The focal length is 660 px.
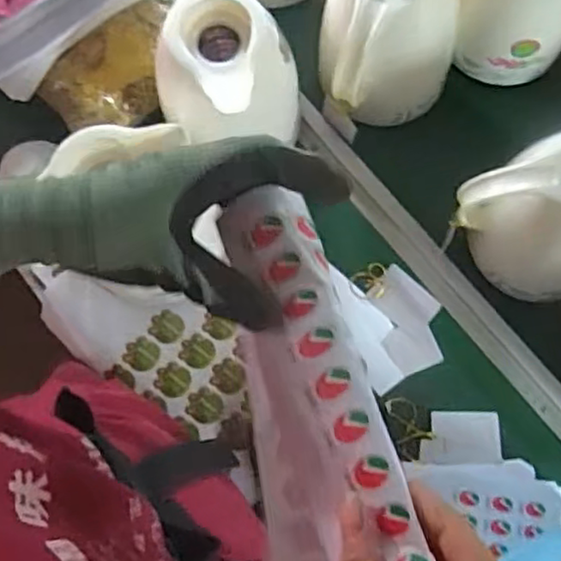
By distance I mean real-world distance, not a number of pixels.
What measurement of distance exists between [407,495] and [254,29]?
43.1cm

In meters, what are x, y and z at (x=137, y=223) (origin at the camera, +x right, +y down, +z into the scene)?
(-0.070, -0.029, 0.329)

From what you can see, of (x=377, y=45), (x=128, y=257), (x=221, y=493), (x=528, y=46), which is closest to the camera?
(x=128, y=257)

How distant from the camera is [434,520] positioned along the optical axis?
28.9 cm

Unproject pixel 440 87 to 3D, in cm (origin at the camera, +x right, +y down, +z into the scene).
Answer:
(18.1, -21.8, 72.6)

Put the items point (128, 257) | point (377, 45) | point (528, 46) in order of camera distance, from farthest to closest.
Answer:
point (528, 46), point (377, 45), point (128, 257)

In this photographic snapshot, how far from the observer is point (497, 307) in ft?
2.38

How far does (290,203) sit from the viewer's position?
1.185 feet

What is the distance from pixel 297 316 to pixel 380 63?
389 mm

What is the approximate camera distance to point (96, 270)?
338 millimetres

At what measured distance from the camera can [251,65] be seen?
0.58 meters

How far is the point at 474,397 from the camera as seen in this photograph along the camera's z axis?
689 mm

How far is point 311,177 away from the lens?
0.35 meters

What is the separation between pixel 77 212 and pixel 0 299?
460 millimetres

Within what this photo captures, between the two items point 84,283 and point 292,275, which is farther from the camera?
point 84,283

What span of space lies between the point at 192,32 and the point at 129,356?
333 millimetres

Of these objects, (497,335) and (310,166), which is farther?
(497,335)

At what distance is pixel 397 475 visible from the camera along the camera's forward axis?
0.30 metres

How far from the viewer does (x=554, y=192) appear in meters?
0.53

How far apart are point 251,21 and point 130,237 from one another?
330 millimetres

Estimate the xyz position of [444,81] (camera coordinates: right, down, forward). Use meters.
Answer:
(0.185, -0.224, 0.724)

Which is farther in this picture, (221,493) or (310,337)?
(221,493)

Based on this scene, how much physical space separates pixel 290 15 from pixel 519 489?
1.967 feet
